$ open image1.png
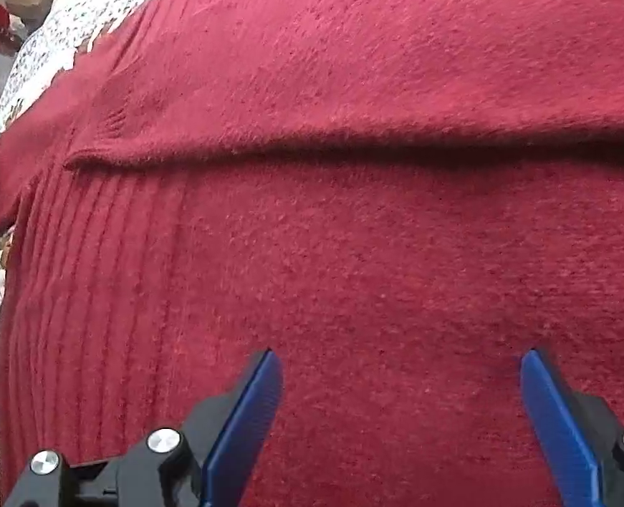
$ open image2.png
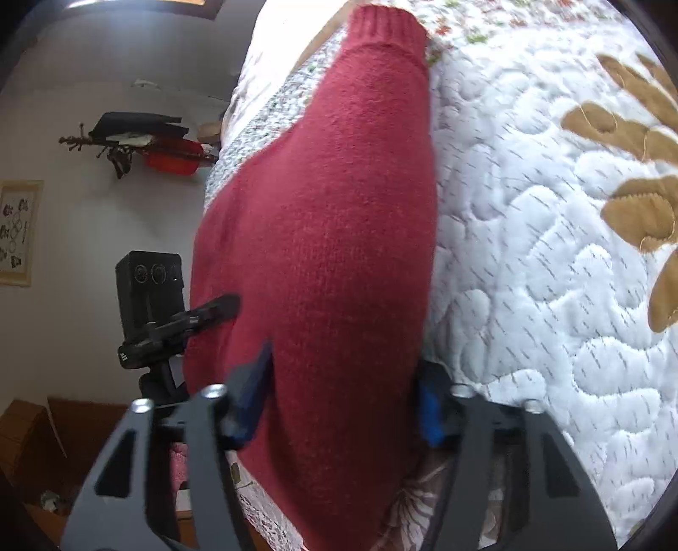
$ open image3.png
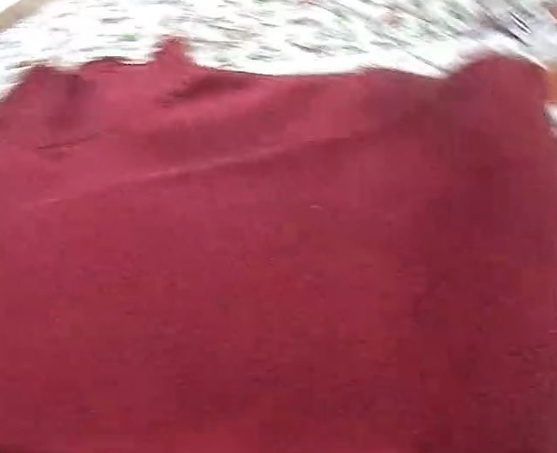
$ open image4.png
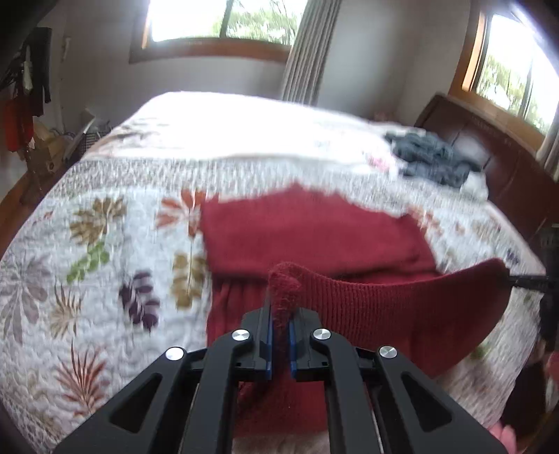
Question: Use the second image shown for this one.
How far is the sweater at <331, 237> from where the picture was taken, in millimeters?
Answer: 84 mm

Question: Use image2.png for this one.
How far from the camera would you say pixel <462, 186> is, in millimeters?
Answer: 101 mm

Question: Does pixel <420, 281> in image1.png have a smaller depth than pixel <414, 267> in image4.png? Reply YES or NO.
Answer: YES

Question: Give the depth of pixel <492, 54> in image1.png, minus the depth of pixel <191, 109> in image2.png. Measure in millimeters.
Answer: -1583 mm

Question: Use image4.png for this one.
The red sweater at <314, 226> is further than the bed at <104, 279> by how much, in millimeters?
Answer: 166 mm

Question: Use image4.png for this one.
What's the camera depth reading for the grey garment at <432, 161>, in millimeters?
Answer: 833 mm

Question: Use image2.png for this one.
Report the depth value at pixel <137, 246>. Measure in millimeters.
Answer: 1597 mm

